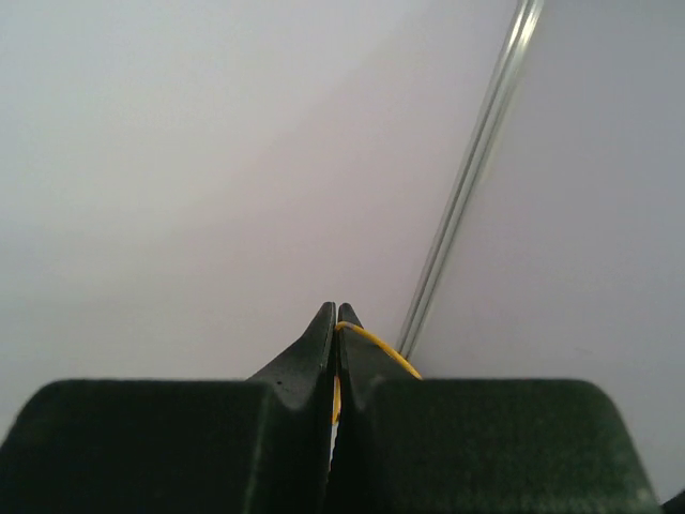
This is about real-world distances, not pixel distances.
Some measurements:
- Calculate the distance from pixel (510,263) to pixel (273,36).
- 22 inches
- Tell me the distance from the viewpoint to pixel (147,337).
- 22 inches
- is pixel (207,206) closer than 30 inches to the camera
Write 1 for yes and 0 for no.
- 1
